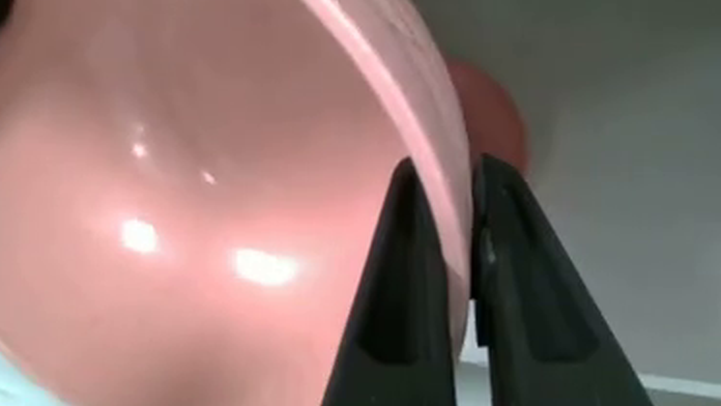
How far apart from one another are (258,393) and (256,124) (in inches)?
2.74

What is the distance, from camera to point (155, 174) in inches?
7.22

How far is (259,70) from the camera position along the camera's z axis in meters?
0.160

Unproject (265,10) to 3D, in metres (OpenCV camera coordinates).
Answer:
(-0.021, -0.044, 0.147)

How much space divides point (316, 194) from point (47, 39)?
0.078 meters

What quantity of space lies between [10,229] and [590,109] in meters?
0.265

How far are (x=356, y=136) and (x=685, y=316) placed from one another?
0.185 meters

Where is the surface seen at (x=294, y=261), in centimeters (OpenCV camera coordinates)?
(-1.7, 1.6, 17.5)

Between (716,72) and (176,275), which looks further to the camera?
(716,72)

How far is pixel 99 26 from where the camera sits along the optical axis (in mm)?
164

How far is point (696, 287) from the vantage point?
262 millimetres

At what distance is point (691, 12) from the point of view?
1.095ft

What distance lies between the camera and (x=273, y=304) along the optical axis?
176mm

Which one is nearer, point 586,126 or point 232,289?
point 232,289

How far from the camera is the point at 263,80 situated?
0.161 metres

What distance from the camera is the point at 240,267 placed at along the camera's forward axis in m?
0.182

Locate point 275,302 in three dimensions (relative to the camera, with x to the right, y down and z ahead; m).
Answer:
(-0.022, 0.027, 0.176)

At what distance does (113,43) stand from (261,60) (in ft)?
0.133

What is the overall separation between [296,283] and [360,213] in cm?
2.9

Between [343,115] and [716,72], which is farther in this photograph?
[716,72]

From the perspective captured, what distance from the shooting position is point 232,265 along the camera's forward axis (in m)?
0.183
